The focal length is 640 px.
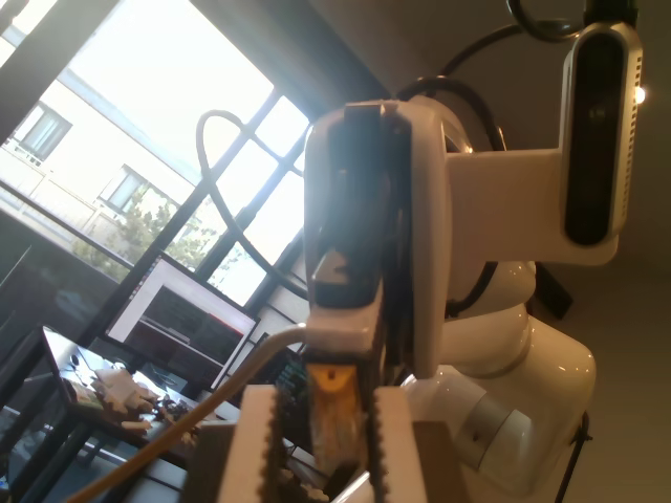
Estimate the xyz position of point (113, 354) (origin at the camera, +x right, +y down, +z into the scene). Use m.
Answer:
(-0.790, 0.349, 2.281)

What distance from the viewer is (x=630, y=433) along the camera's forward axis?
2.593 m

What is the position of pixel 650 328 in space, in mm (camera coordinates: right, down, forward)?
(1409, 324, 2896)

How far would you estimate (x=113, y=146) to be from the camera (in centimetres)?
300.2

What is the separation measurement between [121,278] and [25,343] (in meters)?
0.865

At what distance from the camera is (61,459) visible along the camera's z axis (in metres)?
2.514

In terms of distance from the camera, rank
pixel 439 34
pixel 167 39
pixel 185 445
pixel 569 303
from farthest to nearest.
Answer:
1. pixel 569 303
2. pixel 167 39
3. pixel 439 34
4. pixel 185 445

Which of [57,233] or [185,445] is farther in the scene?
[57,233]

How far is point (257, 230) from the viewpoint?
3.195m

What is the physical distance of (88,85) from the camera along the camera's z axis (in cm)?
285.2

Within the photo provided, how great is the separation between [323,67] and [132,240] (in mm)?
1241

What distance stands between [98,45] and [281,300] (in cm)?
141.9

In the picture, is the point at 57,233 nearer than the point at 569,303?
Yes

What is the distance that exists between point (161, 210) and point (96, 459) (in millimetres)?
1236

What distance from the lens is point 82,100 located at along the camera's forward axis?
2894 millimetres

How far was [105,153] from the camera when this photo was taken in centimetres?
299.7

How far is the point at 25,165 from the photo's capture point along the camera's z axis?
9.449 feet
